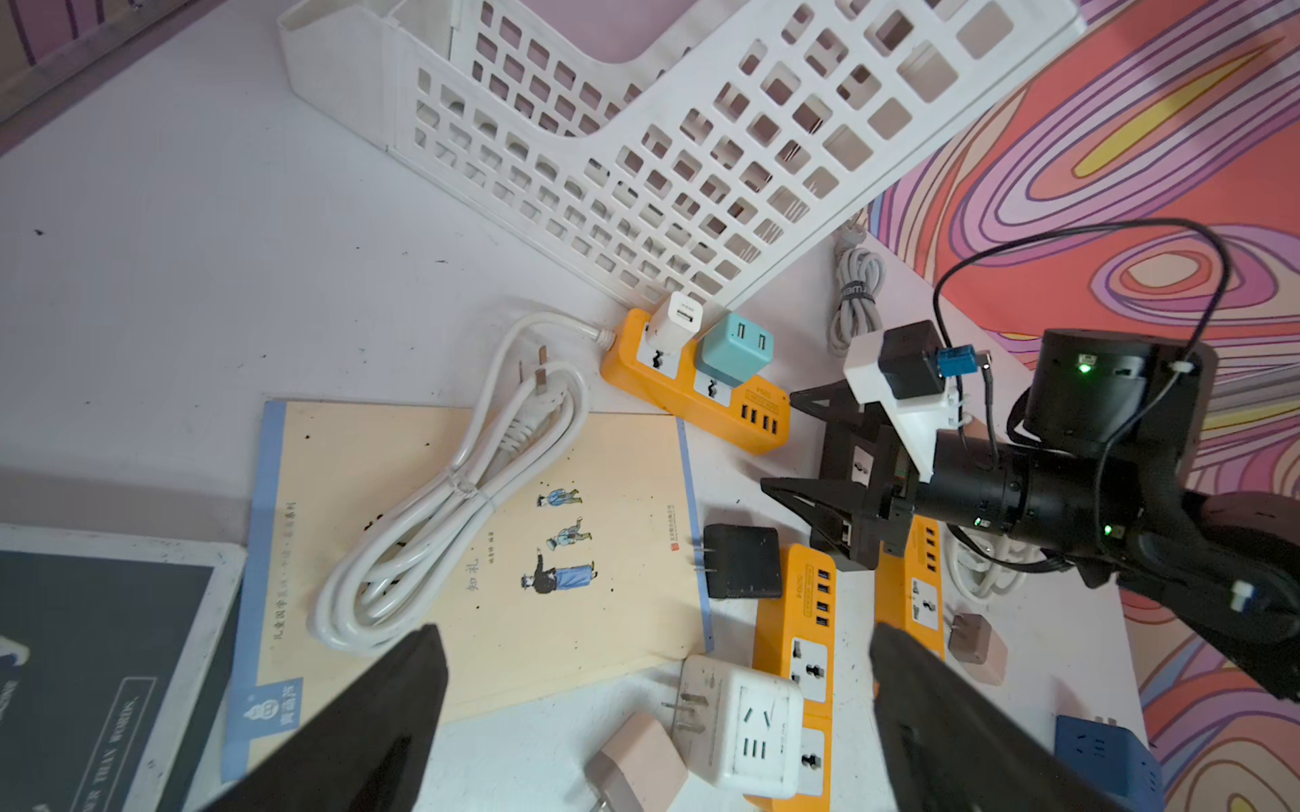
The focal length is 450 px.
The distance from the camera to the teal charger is 12.6 inches.
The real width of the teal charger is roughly 1.9 inches.
